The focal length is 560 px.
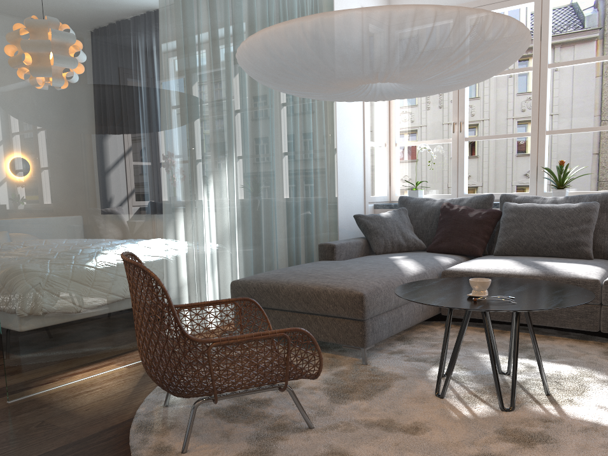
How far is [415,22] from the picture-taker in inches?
90.0

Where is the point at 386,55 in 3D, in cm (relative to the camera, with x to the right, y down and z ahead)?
(35, -72, 243)

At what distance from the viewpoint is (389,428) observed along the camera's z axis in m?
2.14

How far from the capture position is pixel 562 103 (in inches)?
2189

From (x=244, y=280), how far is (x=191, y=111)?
108cm

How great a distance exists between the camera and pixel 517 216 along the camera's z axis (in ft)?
13.5

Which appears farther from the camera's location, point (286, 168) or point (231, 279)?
point (286, 168)

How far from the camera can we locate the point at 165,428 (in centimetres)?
220

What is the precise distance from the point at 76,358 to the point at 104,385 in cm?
22

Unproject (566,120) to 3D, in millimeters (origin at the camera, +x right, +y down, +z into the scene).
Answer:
(25446, -10418, 55430)

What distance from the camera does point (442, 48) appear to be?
7.93 ft

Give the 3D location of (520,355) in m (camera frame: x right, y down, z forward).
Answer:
(1.20, 0.70, 3.06)

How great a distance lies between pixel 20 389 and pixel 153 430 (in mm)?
856

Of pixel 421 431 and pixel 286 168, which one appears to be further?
pixel 286 168

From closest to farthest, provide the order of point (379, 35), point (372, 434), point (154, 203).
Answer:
point (372, 434) → point (379, 35) → point (154, 203)

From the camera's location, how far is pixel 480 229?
4.24 meters

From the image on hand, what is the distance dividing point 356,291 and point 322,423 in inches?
36.1

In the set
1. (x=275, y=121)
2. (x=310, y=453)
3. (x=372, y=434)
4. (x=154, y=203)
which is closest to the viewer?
(x=310, y=453)

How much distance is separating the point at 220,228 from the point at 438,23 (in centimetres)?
194

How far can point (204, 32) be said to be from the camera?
3578 mm

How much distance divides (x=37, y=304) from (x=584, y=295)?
8.17 ft

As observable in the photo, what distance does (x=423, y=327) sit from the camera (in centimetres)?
375

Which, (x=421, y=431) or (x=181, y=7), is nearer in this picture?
(x=421, y=431)
